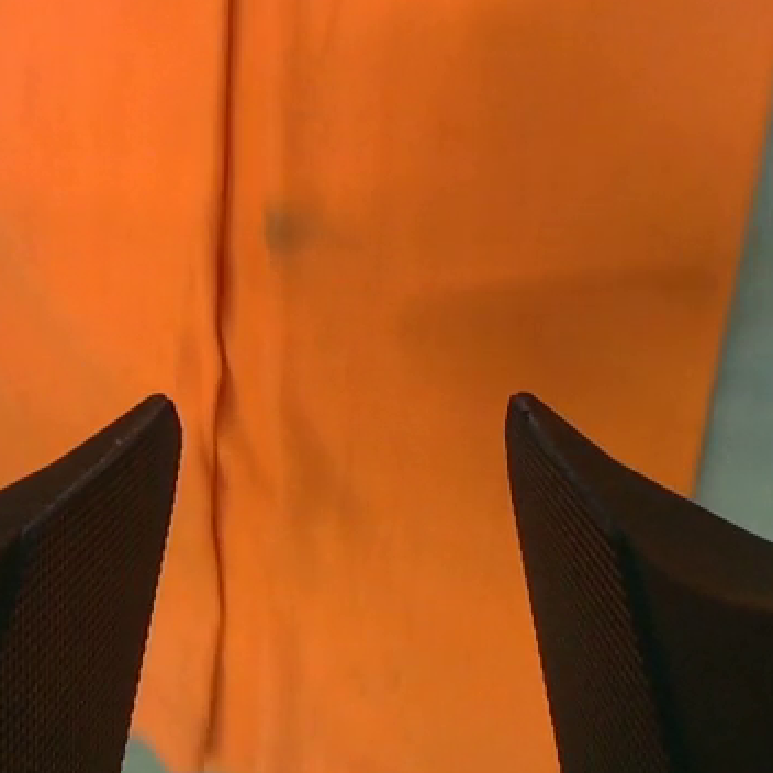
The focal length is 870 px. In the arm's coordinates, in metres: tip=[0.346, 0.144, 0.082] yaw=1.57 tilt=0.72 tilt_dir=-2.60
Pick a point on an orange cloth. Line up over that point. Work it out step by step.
Orange cloth: pixel (339, 97)
Spot straight below the gripper: (458, 316)
Offset right in the image ≈ -0.029 m
Offset up in the image ≈ 0.051 m
Image right, in the arm's axes = (cos(yaw), sin(yaw)) = (cos(1.57), sin(1.57)) = (0.001, 1.000)
Image up, in the arm's axes = (-sin(yaw), cos(yaw)) = (-1.000, 0.001)
Move = offset right × image right + offset up × image up = -0.029 × (0.001, 1.000) + 0.051 × (-1.000, 0.001) = (-0.051, -0.029) m
Target = tip + move = (0.346, 0.144) + (-0.051, -0.029) = (0.295, 0.115) m
Distance to move = √((-0.051)² + (-0.029)²) = 0.059 m
Lined up already (within 0.02 m)? 0.059 ≥ 0.02, so no
